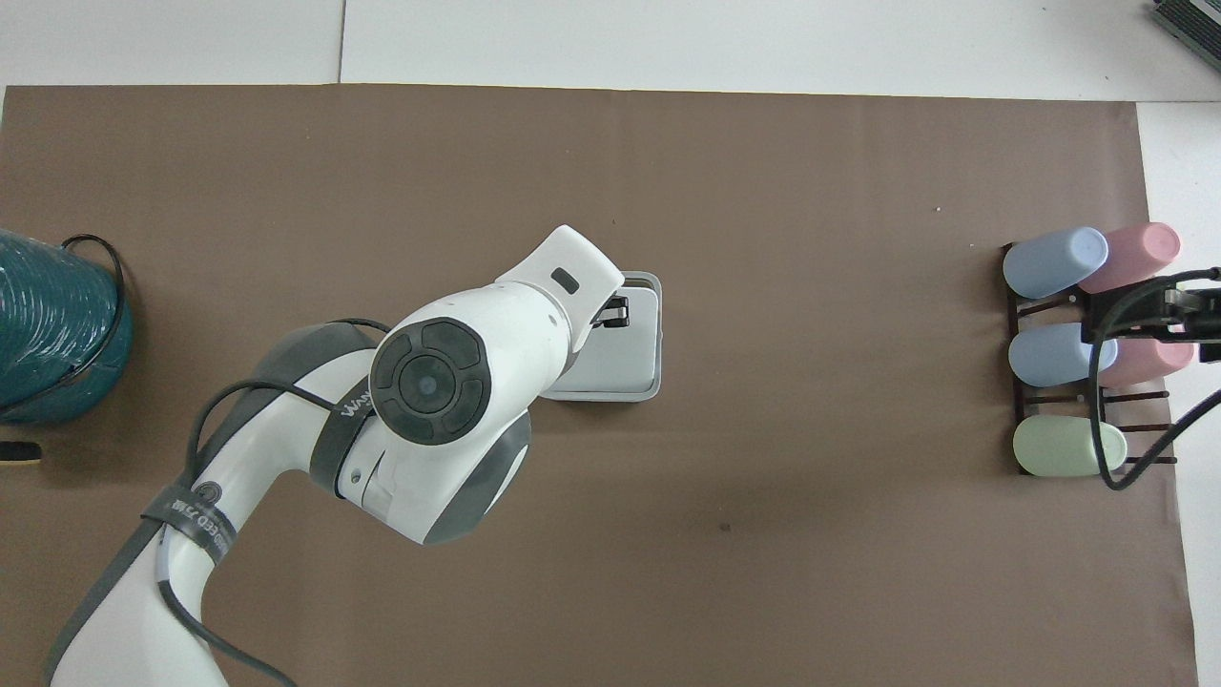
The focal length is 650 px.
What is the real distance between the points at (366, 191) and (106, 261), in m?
0.362
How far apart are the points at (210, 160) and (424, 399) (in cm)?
75.1
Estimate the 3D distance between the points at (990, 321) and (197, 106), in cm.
114.5
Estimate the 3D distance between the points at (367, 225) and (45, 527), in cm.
55.8
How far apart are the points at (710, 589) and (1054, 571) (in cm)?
44.8
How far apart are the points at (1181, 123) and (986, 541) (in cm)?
65.7
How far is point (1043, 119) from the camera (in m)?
0.927
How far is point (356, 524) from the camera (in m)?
0.845
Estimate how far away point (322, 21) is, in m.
0.943
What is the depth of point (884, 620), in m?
0.836
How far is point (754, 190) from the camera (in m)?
0.916
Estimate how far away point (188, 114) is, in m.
0.927
